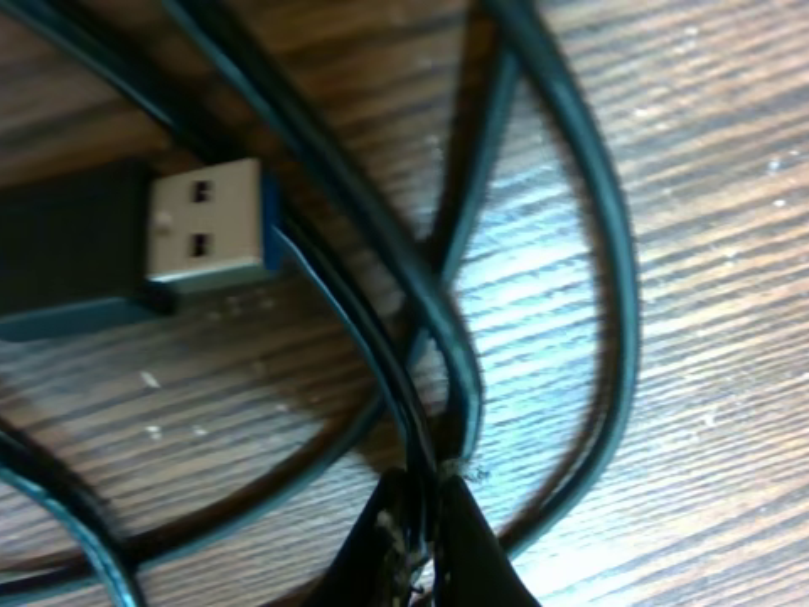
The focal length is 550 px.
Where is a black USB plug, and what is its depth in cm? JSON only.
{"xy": [69, 255], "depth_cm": 5.6}
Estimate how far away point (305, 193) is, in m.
0.07
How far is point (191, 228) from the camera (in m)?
0.06
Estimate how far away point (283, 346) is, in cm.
8.1
